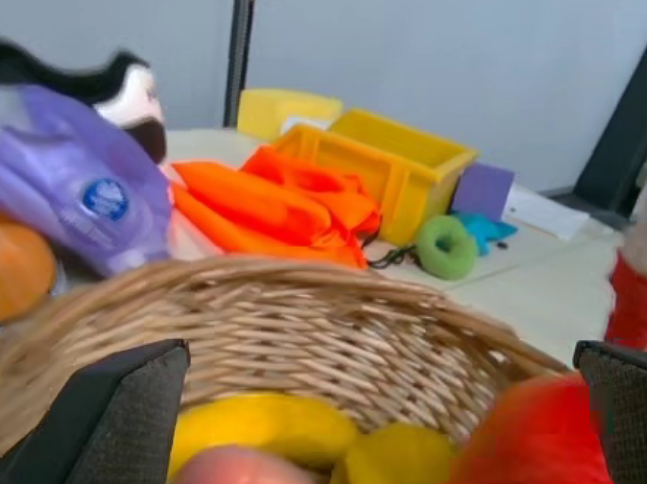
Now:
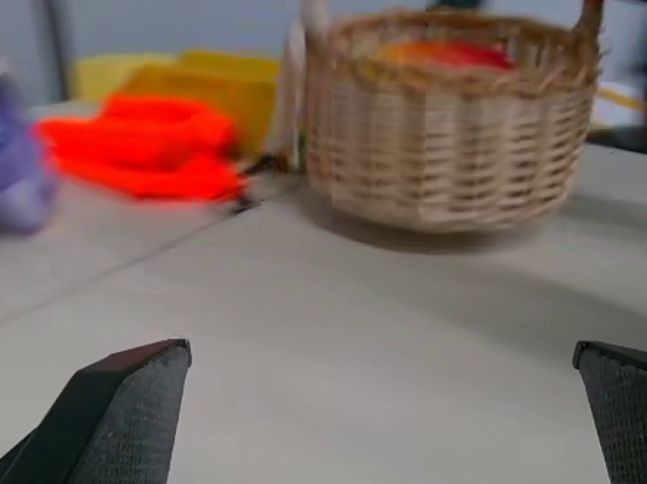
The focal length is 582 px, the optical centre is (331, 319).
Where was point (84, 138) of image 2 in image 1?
[220, 191]
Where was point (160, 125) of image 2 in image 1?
[300, 196]
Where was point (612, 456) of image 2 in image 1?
on the gripper
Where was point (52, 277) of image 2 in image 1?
hidden
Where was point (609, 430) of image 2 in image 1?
on the gripper
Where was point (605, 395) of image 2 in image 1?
on the gripper
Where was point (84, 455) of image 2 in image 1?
on the gripper
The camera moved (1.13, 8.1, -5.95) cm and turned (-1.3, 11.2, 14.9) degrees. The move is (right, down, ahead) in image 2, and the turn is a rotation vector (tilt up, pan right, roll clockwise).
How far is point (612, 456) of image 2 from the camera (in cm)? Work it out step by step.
Same point in image 1: it moves with the camera, so can't triangulate
Depth by eye ~ 9.1 cm
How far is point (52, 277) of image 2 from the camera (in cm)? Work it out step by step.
Same point in image 1: hidden, so can't triangulate
Depth by eye ~ 34.3 cm
